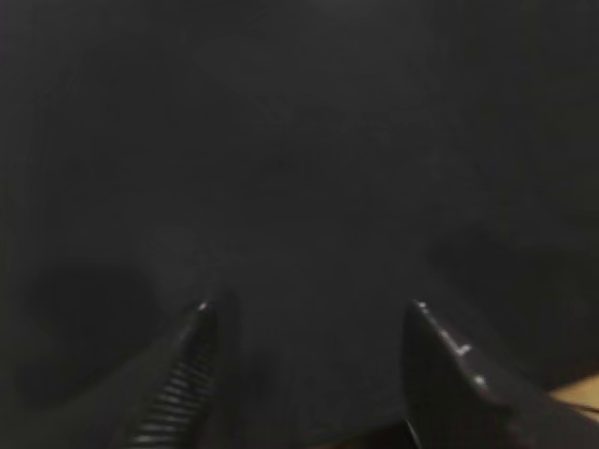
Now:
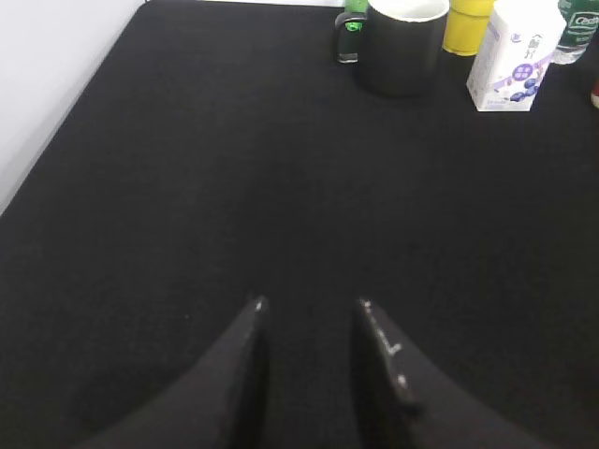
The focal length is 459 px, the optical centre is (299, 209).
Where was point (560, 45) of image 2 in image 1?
out of view
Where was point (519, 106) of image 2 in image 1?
out of view
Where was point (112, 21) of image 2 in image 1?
out of view
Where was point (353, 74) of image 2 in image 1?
out of view
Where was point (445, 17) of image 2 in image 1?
out of view
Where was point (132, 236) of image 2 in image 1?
out of view
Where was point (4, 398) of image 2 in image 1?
out of view
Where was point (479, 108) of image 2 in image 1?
out of view
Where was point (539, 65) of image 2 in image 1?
out of view
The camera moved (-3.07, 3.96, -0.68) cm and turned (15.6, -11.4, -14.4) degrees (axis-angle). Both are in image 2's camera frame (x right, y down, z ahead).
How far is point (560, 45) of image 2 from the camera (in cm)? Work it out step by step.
Match in image 1: out of view, so can't triangulate
Estimated depth ≈ 52.7 cm
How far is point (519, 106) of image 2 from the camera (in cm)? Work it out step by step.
Match in image 1: out of view, so can't triangulate
Estimated depth ≈ 46.9 cm
